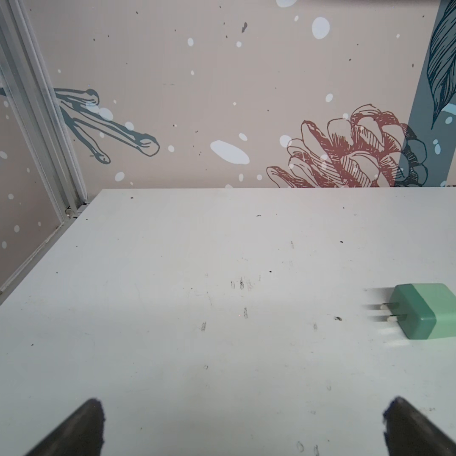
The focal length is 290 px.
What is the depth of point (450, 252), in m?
0.33
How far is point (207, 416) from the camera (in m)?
0.20
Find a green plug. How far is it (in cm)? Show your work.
Pixel: (429, 313)
Opposite edges: (428, 283), (430, 338)
Apparent span = √((430 - 428)² + (338 - 283)²) = 55 px
Real span ≈ 4.4 cm
Distance from the camera = focal length · real span / apparent span = 290 · 4.4 / 55 = 23.2 cm
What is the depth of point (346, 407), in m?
0.20
